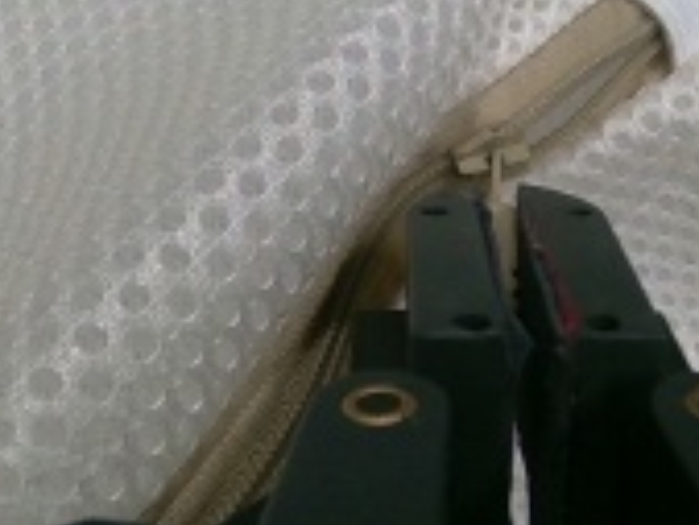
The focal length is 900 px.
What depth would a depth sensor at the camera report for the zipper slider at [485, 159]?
127 millimetres
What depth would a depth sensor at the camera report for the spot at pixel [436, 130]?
124 millimetres
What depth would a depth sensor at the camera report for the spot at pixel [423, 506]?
60 millimetres
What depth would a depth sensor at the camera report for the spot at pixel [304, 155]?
102 millimetres
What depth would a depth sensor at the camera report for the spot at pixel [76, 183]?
125 millimetres
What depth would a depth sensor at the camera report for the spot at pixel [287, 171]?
101 millimetres
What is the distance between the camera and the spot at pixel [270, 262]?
101 millimetres
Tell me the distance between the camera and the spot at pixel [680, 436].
64 millimetres
